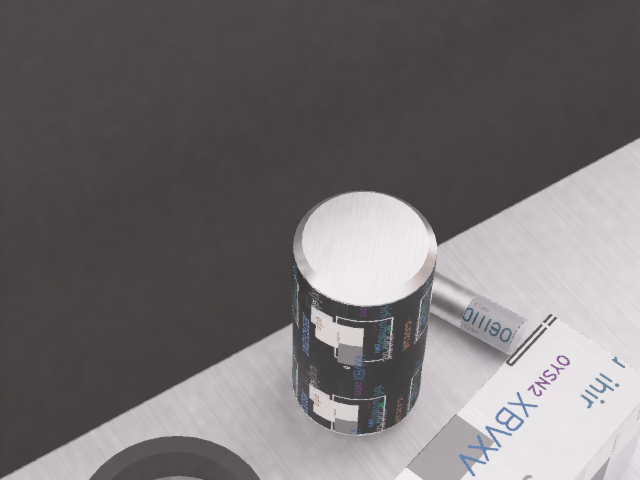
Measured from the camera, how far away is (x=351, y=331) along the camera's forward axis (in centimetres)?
73.0

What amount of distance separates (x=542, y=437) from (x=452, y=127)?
367mm

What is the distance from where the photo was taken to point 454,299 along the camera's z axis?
0.83 m

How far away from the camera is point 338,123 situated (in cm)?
97.4

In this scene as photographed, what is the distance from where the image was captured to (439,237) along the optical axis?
1149 mm

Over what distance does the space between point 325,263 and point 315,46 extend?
22.1cm

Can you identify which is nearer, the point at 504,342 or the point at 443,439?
the point at 443,439

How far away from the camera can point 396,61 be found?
3.161 feet

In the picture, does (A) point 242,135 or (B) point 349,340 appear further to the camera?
(A) point 242,135

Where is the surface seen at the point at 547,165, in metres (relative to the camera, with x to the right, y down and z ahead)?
(0.166, -0.054, 1.167)

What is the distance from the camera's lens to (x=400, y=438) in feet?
2.65

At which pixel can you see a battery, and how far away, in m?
(476, 314), 0.831 m

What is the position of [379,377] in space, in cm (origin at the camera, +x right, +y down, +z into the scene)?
(2.8, 6.6, 76.2)

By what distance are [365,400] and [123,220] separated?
0.21 m

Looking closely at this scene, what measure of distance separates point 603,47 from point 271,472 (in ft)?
1.47

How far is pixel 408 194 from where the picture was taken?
1.08m

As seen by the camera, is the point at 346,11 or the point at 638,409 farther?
the point at 346,11

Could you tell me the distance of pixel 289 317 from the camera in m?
1.10
